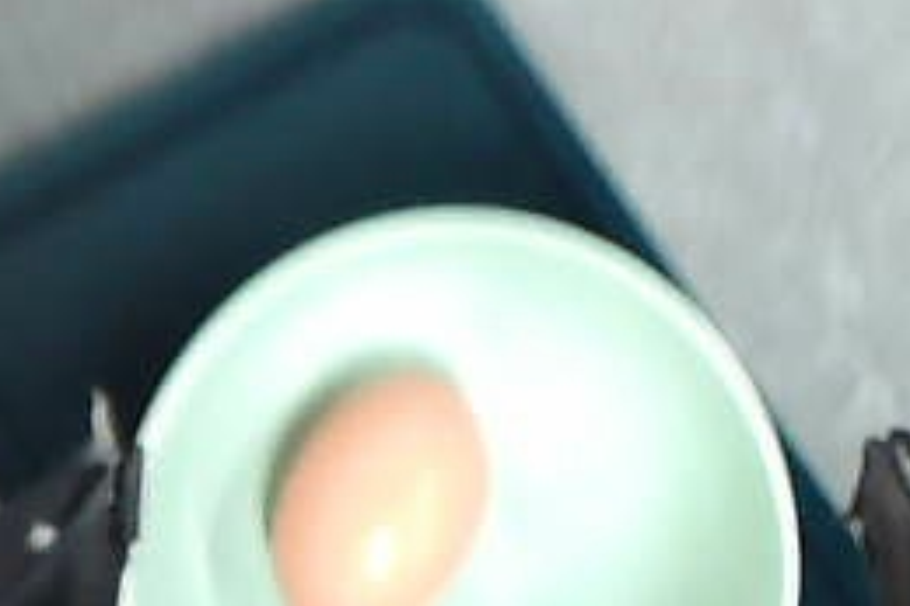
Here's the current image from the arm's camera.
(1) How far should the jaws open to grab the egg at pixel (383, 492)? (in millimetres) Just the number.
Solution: 57
